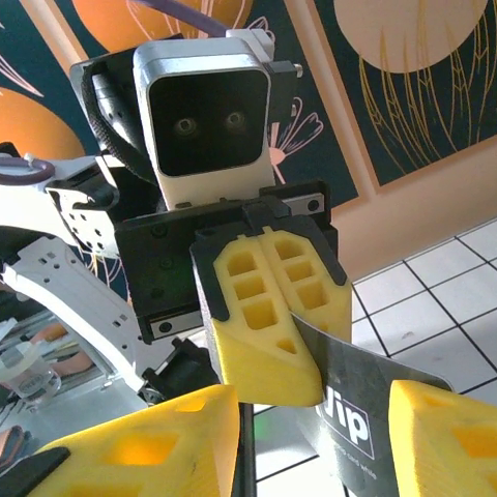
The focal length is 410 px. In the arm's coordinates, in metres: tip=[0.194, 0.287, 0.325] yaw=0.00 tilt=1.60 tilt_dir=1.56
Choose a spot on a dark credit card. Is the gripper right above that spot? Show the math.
Dark credit card: pixel (390, 378)
Going straight down, the gripper lands: below the image
Offset right in the image ≈ 0.019 m
Offset up in the image ≈ 0.003 m
Image right, in the arm's axes = (cos(yaw), sin(yaw)) = (cos(0.00), sin(0.00)) = (1.000, 0.000)
Image up, in the arm's axes = (-sin(yaw), cos(yaw)) = (0.000, 1.000)
Move = offset right · image right + offset up · image up = 0.019 · (1.000, 0.000) + 0.003 · (0.000, 1.000) = (0.019, 0.003) m
New position = tip + move = (0.194, 0.287) + (0.019, 0.003) = (0.213, 0.290) m
Distance to move = √(0.019² + 0.003²) = 0.019 m
Lined up (within 0.02 m)? 0.019 < 0.02, so yes
